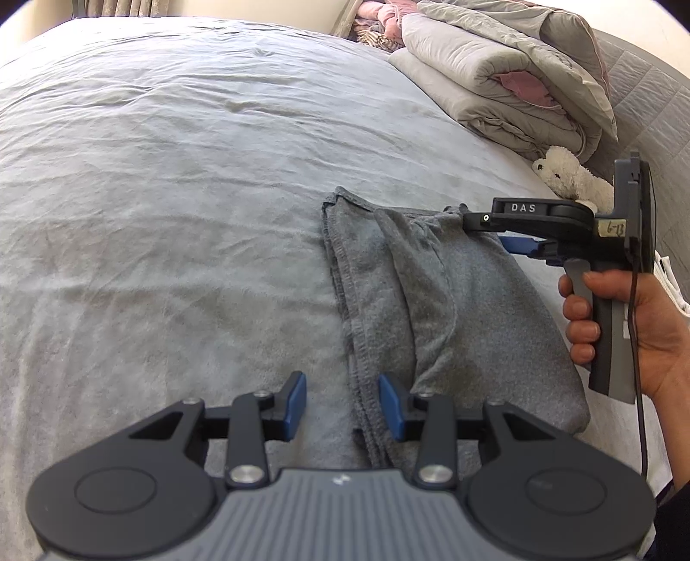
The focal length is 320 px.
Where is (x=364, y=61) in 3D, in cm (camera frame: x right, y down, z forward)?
(7.2, -73.4, 77.3)

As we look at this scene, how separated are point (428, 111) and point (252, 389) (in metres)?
0.640

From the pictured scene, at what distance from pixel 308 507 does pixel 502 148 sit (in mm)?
785

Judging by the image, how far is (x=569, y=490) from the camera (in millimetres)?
46

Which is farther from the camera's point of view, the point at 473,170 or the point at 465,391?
the point at 473,170

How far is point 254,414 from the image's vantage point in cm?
8.6

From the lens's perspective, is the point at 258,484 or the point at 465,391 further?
the point at 465,391

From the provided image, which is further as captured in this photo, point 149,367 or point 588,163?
point 588,163

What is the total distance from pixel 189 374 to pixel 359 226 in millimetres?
147

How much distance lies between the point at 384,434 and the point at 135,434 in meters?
0.111

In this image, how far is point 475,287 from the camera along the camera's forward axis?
22.1 centimetres

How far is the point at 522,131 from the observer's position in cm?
62.4

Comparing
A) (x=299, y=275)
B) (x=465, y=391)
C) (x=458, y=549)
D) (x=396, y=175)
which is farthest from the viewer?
(x=396, y=175)

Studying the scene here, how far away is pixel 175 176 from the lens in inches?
8.68

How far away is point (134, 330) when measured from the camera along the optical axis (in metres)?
0.144

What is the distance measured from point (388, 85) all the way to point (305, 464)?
2.621 feet

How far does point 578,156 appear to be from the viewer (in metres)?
0.672

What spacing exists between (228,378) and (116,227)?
132 mm

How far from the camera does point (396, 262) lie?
7.69 inches

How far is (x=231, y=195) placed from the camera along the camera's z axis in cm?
22.8

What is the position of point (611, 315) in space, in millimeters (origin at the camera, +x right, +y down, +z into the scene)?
(200, 9, 176)

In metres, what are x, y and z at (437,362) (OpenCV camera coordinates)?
(0.052, 0.031, 0.165)

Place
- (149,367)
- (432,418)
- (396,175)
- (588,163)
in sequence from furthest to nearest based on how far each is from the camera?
(588,163)
(396,175)
(149,367)
(432,418)
